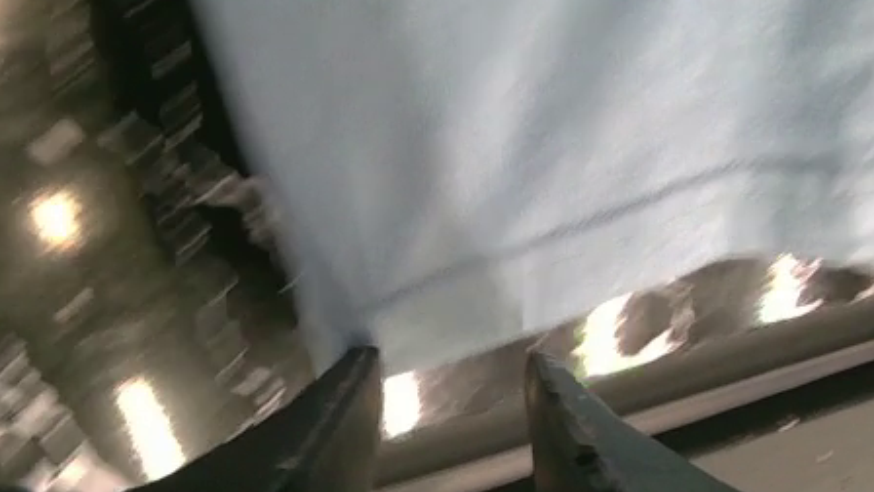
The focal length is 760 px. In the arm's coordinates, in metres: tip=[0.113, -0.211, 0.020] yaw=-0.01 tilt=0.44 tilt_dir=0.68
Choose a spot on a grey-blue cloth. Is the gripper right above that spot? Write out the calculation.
Grey-blue cloth: pixel (558, 53)
Spot straight below the gripper: (437, 349)
Error right in the image: about 0.023 m
Error up in the image: about 0.057 m
Image right, in the arm's axes = (cos(yaw), sin(yaw)) = (cos(-0.01), sin(-0.01)) = (1.000, -0.010)
Image up, in the arm's axes = (-sin(yaw), cos(yaw)) = (0.010, 1.000)
Move = error right * image right + error up * image up = 0.023 * (1.000, -0.010) + 0.057 * (0.010, 1.000) = (0.024, 0.057) m
New position = tip + move = (0.113, -0.211) + (0.024, 0.057) = (0.137, -0.154) m
Distance to move = sqrt(0.024^2 + 0.057^2) = 0.062 m
Lined up (within 0.02 m)? 0.062 >= 0.02, so no
